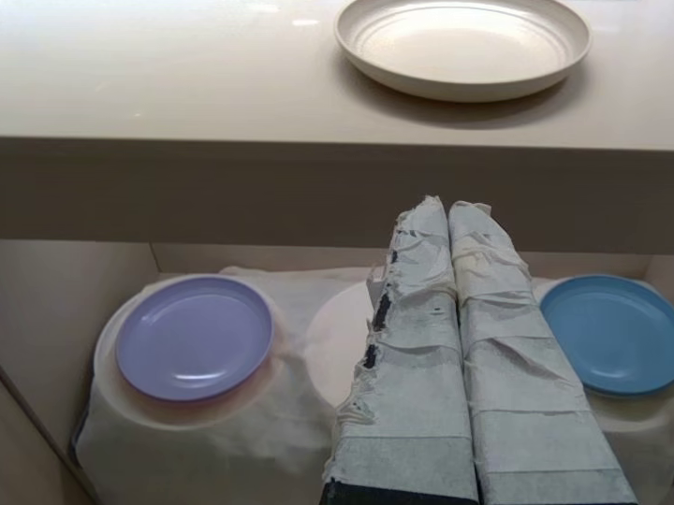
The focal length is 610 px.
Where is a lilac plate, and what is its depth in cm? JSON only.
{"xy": [194, 338], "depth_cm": 81.3}
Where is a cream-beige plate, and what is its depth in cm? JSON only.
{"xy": [461, 36], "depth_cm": 52.7}
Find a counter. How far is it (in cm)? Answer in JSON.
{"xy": [77, 74], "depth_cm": 47.2}
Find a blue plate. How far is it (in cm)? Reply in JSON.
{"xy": [615, 333], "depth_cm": 82.2}
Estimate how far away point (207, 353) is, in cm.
79.8
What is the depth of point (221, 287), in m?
0.860
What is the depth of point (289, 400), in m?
0.767
